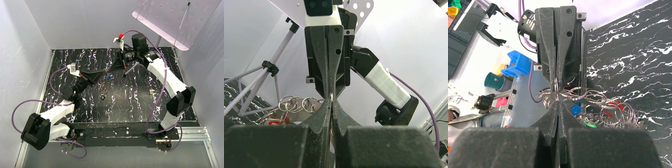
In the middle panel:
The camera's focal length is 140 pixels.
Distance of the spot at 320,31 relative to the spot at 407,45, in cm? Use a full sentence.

The distance separating the spot at 407,45 and the spot at 320,31 is roughly 68.9 centimetres.

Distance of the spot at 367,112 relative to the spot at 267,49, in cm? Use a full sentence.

The distance separating the spot at 267,49 and the spot at 367,112 is roughly 69.9 centimetres.

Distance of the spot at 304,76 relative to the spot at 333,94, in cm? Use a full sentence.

The distance separating the spot at 333,94 and the spot at 304,76 is roughly 64.7 centimetres.

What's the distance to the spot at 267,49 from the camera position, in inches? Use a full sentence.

The z-distance from the camera to the spot at 267,49 is 32.2 inches.

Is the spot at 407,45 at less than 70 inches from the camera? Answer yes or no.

yes

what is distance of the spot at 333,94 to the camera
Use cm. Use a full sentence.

The camera sees the spot at 333,94 at a depth of 16.9 centimetres.

